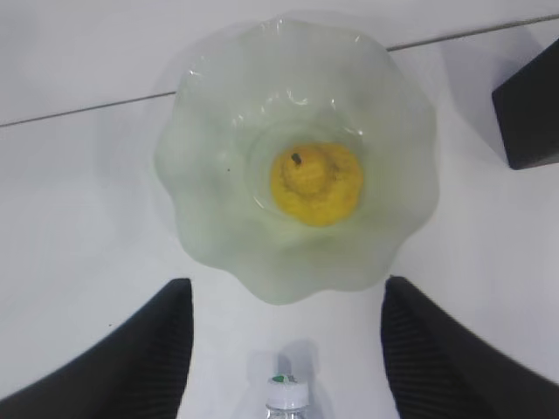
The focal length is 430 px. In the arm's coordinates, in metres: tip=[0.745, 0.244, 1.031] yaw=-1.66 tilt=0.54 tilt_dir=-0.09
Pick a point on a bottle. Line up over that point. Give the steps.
Bottle: pixel (288, 394)
Spot straight below the gripper: (282, 282)
Gap right in the image ≈ 0.005 m
Gap up in the image ≈ -0.081 m
Image right, in the arm's axes = (cos(yaw), sin(yaw)) = (cos(-1.66), sin(-1.66)) = (-0.089, -0.996)
Image up, in the arm's axes = (-sin(yaw), cos(yaw)) = (0.996, -0.089)
Move = gap right × image right + gap up × image up = 0.005 × (-0.089, -0.996) + (-0.081) × (0.996, -0.089) = (-0.081, 0.002) m
Target = tip + move = (0.745, 0.244) + (-0.081, 0.002) = (0.664, 0.246) m
Length of the move = √((-0.081)² + 0.002²) = 0.081 m
Lined up already (within 0.02 m)? 0.081 ≥ 0.02, so no
